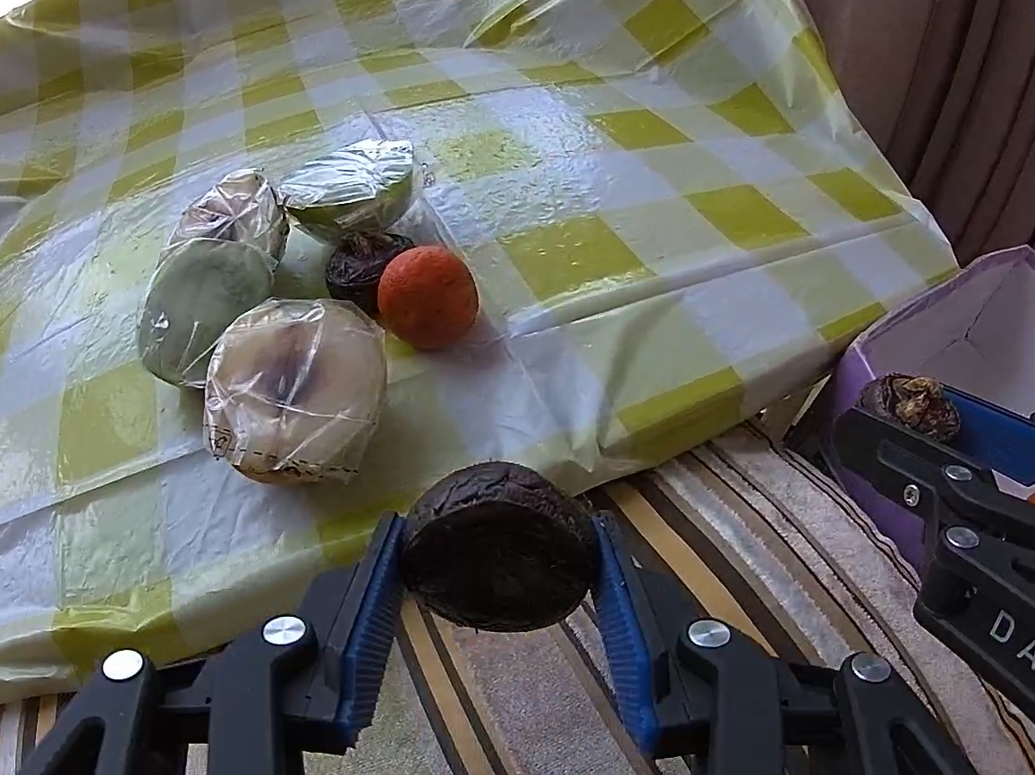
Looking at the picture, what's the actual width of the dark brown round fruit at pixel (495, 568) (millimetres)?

38 mm

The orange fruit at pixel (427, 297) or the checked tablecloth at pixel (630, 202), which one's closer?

The orange fruit

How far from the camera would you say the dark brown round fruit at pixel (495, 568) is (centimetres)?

10.4 cm

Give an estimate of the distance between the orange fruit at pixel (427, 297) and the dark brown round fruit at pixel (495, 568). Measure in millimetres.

113 mm

